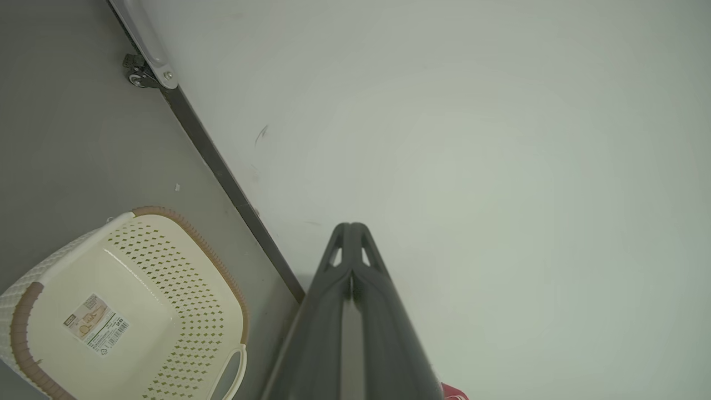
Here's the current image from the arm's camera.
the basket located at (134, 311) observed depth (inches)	16.5
